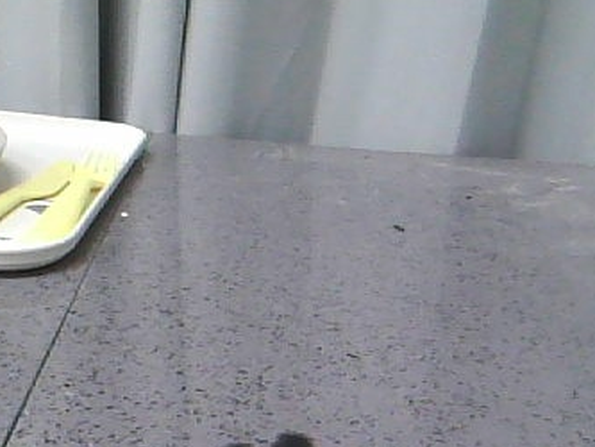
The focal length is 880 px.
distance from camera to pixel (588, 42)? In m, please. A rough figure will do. The depth is 0.71 m.
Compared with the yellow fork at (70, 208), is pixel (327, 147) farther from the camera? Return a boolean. true
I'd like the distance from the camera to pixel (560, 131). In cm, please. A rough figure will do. 74 cm.
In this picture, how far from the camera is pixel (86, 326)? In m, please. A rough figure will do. Close to 0.37 m.
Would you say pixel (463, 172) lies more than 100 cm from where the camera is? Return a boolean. false
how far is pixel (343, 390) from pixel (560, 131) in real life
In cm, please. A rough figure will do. Roughly 46 cm.
